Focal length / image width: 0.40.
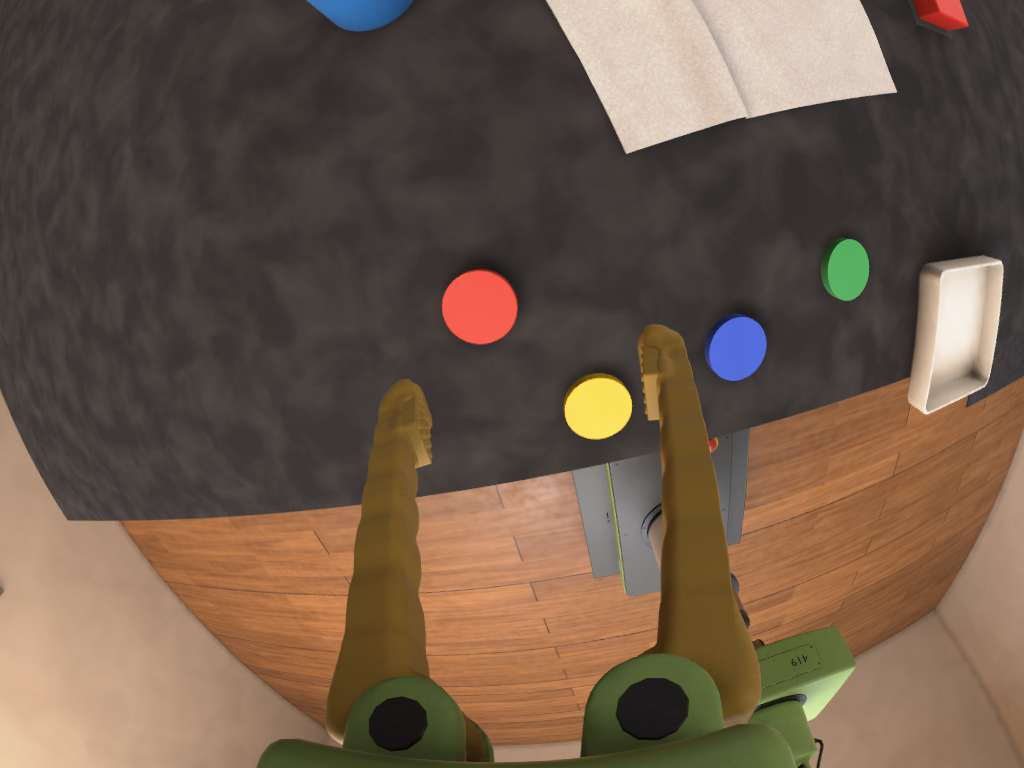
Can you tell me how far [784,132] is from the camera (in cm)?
18.9

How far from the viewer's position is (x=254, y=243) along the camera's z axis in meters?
0.231

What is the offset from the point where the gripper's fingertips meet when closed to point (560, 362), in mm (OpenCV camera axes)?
(22, -11, 85)

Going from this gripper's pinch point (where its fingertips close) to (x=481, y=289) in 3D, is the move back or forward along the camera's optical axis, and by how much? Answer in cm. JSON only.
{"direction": "forward", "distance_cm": 6.1}

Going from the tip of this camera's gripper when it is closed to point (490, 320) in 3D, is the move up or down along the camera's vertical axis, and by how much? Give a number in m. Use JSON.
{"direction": "up", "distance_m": 0.035}

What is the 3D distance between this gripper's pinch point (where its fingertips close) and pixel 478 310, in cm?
8.2

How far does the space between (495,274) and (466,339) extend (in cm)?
4.3

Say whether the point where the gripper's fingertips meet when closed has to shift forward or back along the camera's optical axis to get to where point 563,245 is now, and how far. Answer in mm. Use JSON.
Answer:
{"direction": "forward", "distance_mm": 56}

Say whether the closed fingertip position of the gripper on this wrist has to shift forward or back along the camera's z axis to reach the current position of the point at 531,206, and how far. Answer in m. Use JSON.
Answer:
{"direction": "forward", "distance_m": 0.048}

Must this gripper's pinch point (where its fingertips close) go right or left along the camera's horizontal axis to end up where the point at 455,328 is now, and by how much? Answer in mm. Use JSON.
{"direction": "left", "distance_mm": 42}

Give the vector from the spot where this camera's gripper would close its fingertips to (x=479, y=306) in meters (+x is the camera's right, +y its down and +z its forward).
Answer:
(-0.027, -0.043, 0.065)

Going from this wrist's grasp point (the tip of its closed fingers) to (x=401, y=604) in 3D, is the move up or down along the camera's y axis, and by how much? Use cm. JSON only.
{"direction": "down", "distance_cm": 4.5}

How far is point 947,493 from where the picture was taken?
1292 millimetres

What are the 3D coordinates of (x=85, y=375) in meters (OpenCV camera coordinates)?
(-0.464, -0.009, 0.279)

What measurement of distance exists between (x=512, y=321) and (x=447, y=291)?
0.042 m

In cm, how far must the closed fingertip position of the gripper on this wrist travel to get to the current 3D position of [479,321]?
8.1

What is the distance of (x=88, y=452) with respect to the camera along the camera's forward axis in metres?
0.324

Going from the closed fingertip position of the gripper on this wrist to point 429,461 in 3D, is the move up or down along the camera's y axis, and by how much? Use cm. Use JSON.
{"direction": "down", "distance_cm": 3.0}

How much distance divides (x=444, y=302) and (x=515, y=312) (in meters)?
0.042

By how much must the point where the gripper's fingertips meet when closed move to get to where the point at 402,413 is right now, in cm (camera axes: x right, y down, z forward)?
(-4.9, 1.3, -2.4)
